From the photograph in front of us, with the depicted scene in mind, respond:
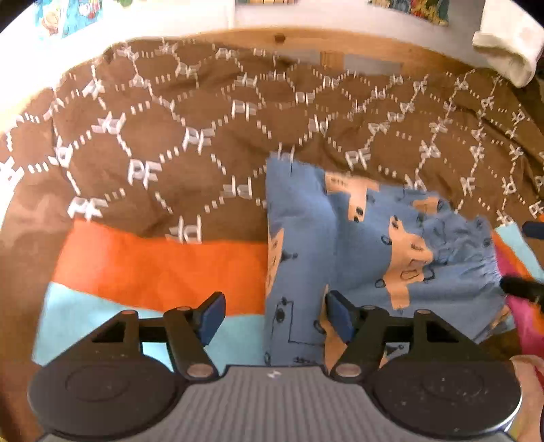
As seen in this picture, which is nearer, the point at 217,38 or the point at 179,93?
the point at 179,93

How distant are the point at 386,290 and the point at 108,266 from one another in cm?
21.0

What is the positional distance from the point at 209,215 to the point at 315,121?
185 millimetres

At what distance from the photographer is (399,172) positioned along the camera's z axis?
0.879ft

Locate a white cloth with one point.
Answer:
[506,44]

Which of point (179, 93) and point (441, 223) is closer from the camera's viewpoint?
point (441, 223)

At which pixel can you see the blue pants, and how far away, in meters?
(367, 244), 0.181 meters

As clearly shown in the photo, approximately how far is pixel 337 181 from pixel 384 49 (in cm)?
42.5

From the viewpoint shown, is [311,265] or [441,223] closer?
[311,265]

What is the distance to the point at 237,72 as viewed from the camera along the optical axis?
0.32 metres

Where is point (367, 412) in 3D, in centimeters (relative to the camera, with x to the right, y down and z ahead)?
(2.1, 4.0, 4.5)

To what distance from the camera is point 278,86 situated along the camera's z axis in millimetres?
354

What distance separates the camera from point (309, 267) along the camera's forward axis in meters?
0.16

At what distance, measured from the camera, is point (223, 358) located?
5.84 inches

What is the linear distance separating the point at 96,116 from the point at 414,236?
33.3cm

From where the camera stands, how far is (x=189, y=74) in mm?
293

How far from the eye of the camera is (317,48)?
39.5cm

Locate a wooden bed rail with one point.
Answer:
(306, 37)

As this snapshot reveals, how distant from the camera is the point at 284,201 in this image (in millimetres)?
203

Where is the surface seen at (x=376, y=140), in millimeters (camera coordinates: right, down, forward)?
(132, -126, 294)
